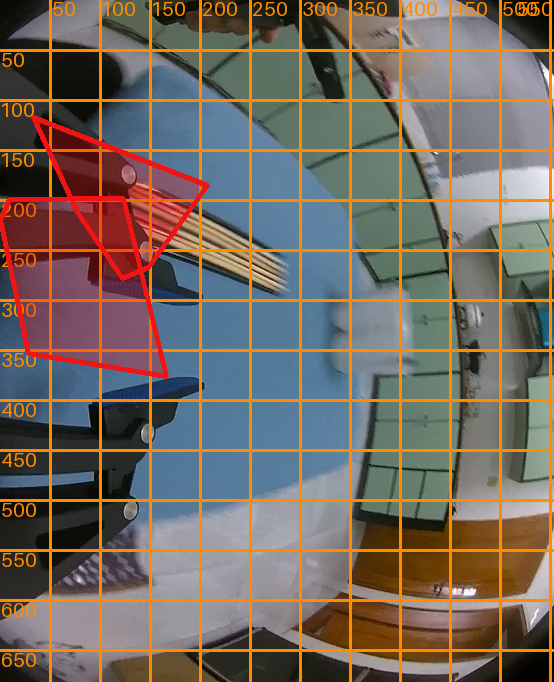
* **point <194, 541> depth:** 71.3 centimetres
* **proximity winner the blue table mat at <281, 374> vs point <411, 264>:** The blue table mat at <281, 374>
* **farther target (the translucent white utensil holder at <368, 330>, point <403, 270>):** Point <403, 270>
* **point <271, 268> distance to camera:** 33.6 centimetres
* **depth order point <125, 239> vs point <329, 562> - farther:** Point <329, 562>
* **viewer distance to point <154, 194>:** 21.1 centimetres
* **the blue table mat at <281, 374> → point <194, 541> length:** 81.5 centimetres
